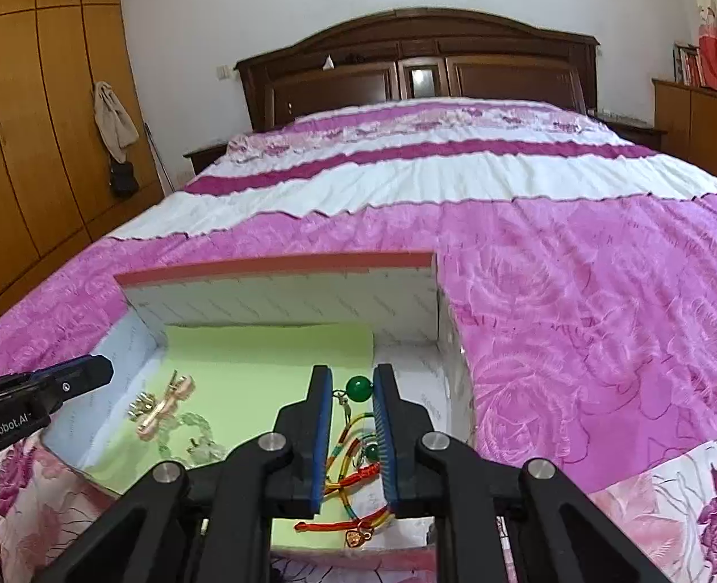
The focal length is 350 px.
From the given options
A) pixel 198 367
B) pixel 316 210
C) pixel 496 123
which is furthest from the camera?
pixel 496 123

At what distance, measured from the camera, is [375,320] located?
9.61 inches

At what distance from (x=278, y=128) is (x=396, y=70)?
2.246 feet

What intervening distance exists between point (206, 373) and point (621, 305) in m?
0.353

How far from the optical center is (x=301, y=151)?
109.8 cm

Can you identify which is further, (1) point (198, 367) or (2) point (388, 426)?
(1) point (198, 367)

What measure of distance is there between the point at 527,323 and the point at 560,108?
155.9 cm

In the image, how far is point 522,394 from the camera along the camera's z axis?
193 millimetres

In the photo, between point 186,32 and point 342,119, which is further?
point 186,32

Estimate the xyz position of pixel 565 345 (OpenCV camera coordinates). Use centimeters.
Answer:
(14.8, 3.8, 21.6)

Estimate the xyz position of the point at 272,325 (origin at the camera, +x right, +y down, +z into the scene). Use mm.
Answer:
(-67, 27, 265)

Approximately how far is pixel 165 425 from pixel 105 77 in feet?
8.022

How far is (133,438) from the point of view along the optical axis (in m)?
0.208

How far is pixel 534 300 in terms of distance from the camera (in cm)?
26.1

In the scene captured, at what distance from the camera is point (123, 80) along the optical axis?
1.636 meters

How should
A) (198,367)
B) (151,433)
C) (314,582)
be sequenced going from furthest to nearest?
1. (198,367)
2. (151,433)
3. (314,582)

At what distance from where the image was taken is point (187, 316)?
0.273m

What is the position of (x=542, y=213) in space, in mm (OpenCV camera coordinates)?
(241, -101, 405)

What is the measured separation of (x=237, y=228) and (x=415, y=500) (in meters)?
0.471

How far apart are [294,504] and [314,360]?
192mm

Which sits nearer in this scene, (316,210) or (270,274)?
(270,274)

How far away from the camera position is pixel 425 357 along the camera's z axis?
242mm

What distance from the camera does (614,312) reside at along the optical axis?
23.1 cm
